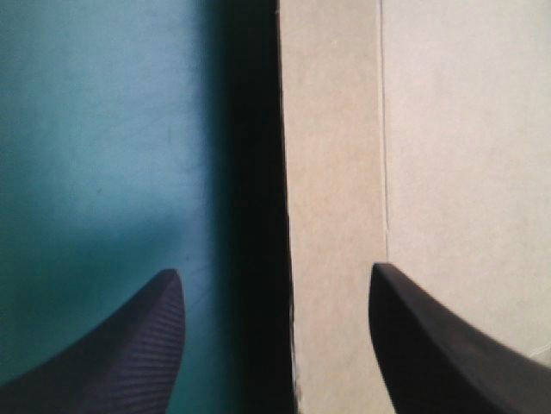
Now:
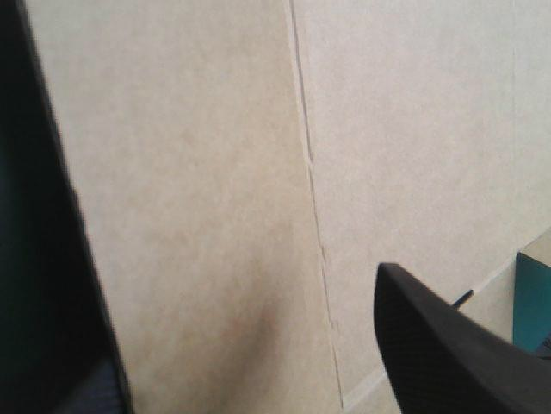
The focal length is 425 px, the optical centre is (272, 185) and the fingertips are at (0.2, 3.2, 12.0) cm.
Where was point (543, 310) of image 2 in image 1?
out of view
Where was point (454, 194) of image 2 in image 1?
[499, 273]
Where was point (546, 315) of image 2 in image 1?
out of view
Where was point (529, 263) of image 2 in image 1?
out of view
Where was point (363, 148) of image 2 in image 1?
[425, 225]
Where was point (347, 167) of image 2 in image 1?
[412, 237]
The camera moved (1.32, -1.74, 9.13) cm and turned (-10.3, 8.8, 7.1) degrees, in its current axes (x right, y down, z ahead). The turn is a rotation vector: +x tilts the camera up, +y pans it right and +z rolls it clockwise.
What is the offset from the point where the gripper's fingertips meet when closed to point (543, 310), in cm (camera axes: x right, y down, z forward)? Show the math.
In image 1: out of view, so can't triangulate
Depth: about 29.9 cm
Right of the camera: about 18.9 cm
Down from the camera: about 8.6 cm
From the fingertips = (right, down, depth) - fingertips = (18.9, 8.6, 29.9) - (0.2, 3.2, 12.0) = (18.7, 5.4, 17.9) cm
Between the fingers? no
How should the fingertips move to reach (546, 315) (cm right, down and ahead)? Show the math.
In image 1: out of view, so can't triangulate
Depth: about 29.8 cm
Right of the camera: about 19.0 cm
Down from the camera: about 9.0 cm
From the fingertips = (right, down, depth) - fingertips = (19.0, 9.0, 29.8) - (0.2, 3.2, 12.0) = (18.8, 5.8, 17.8) cm
Between the fingers? no
